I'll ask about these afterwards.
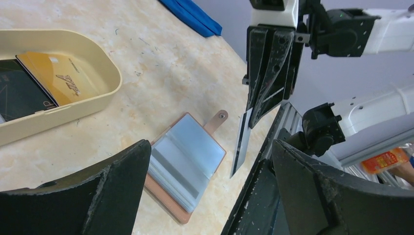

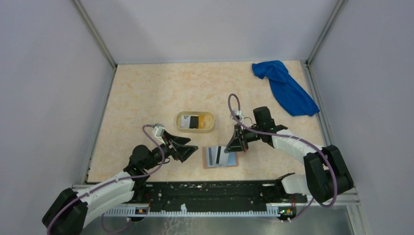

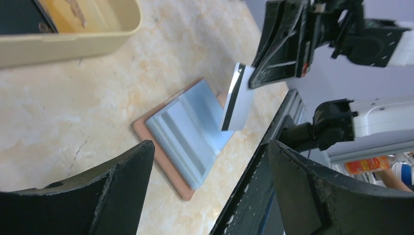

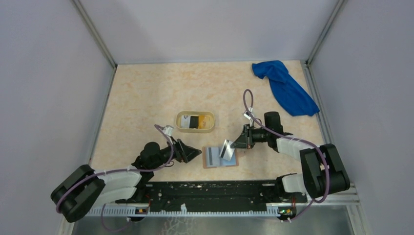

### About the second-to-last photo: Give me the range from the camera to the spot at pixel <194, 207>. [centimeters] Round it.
24 cm

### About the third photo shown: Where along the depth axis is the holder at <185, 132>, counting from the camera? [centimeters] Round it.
25 cm

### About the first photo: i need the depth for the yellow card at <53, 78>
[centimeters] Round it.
24 cm

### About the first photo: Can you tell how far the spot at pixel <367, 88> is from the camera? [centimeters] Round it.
67 cm

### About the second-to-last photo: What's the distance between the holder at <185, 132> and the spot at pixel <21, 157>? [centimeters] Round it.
15 cm

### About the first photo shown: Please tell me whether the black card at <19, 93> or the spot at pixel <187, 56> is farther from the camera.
the spot at pixel <187, 56>

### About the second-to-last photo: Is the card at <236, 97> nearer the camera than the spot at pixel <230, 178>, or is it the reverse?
the card at <236, 97>

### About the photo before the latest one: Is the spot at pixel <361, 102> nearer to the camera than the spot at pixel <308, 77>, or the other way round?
the spot at pixel <361, 102>

